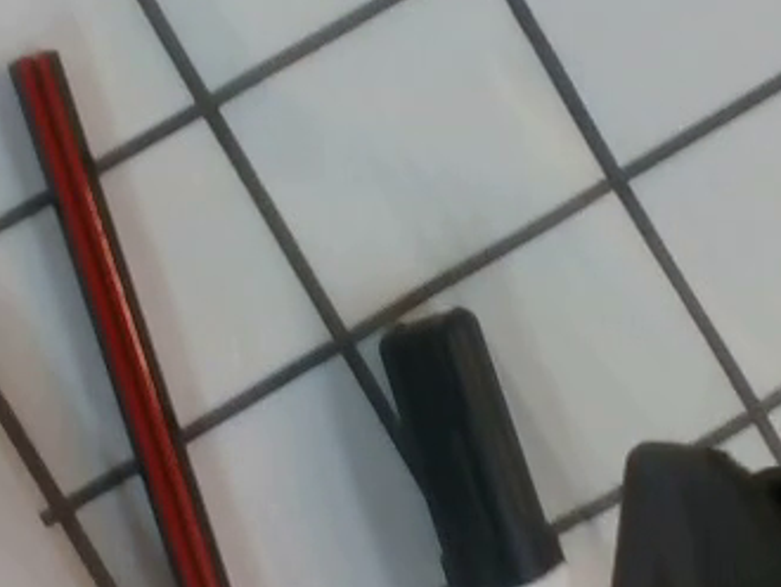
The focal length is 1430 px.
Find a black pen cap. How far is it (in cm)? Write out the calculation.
Position in the image: (457, 439)
Edge pixels: (415, 472), (517, 435)
Size in the image = sqrt((517 - 415)^2 + (472 - 435)^2) = 109 px
Physical size: about 1.5 cm
Distance from the camera = focal length * physical size / size in the image = 1430 * 1.5 / 109 = 19.7 cm
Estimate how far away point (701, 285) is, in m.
0.21
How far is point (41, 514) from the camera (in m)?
0.20
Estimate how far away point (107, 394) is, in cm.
20.8
